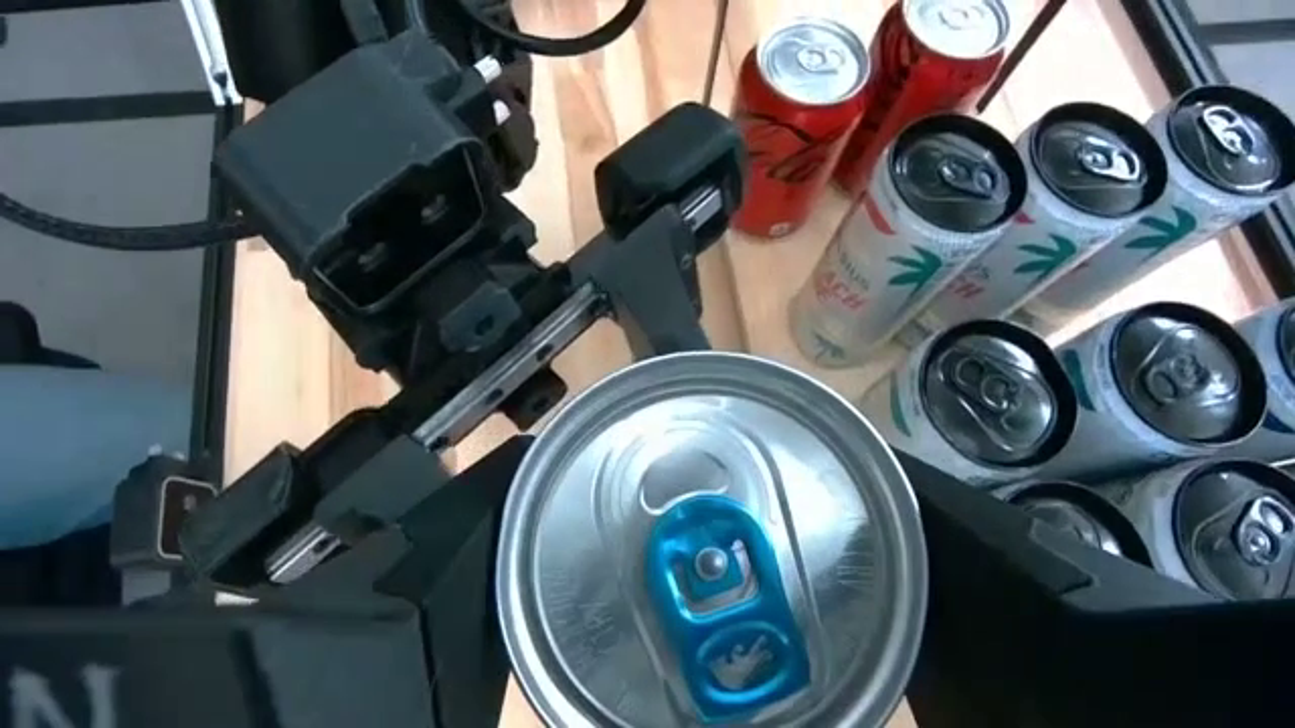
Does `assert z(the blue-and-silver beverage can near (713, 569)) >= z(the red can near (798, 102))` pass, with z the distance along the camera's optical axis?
no

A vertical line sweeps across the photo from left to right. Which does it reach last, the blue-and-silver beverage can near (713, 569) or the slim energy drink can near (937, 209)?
the slim energy drink can

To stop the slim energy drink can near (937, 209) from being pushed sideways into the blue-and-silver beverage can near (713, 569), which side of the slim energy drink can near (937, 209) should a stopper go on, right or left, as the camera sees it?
left

